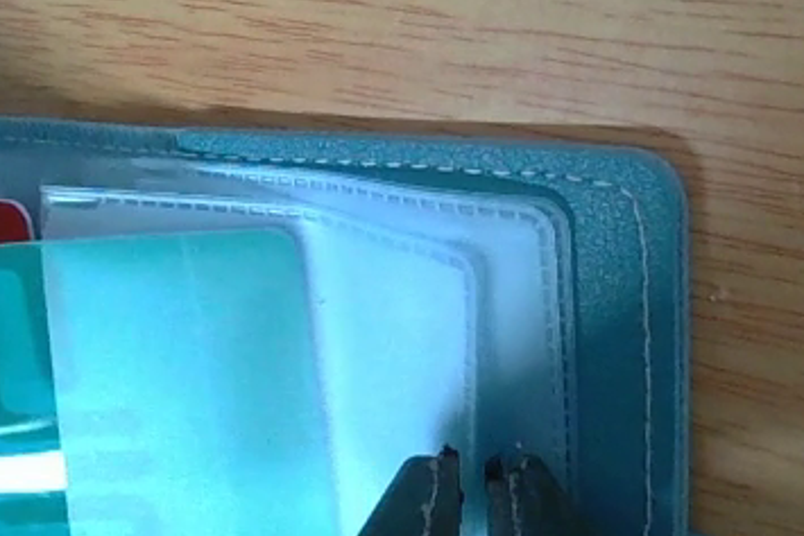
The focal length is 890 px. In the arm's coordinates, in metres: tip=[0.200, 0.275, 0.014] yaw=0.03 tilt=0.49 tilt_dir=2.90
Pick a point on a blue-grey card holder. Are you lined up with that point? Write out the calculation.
Blue-grey card holder: at (619, 200)
Where the gripper would land: (474, 503)
Gap right in the picture: about 0.012 m
Gap up in the picture: about 0.035 m
Picture right, in the arm's axes = (cos(yaw), sin(yaw)) = (cos(0.03), sin(0.03)) = (1.000, 0.030)
Picture up, in the arm's axes = (-sin(yaw), cos(yaw)) = (-0.030, 1.000)
Move = gap right * picture right + gap up * picture up = 0.012 * (1.000, 0.030) + 0.035 * (-0.030, 1.000) = (0.011, 0.035) m
New position = tip + move = (0.200, 0.275) + (0.011, 0.035) = (0.211, 0.310) m
Distance to move = sqrt(0.011^2 + 0.035^2) = 0.037 m
Lined up (within 0.02 m)? 0.037 >= 0.02, so no
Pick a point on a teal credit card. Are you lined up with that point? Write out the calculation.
Teal credit card: at (116, 509)
Where the gripper would land: (474, 503)
Gap right in the picture: about -0.044 m
Gap up in the picture: about -0.010 m
Picture right, in the arm's axes = (cos(yaw), sin(yaw)) = (cos(0.03), sin(0.03)) = (1.000, 0.030)
Picture up, in the arm's axes = (-sin(yaw), cos(yaw)) = (-0.030, 1.000)
Move = gap right * picture right + gap up * picture up = -0.044 * (1.000, 0.030) + (-0.010) * (-0.030, 1.000) = (-0.044, -0.011) m
New position = tip + move = (0.200, 0.275) + (-0.044, -0.011) = (0.156, 0.264) m
Distance to move = sqrt((-0.044)^2 + (-0.011)^2) = 0.045 m
Lined up (within 0.02 m)? 0.045 >= 0.02, so no
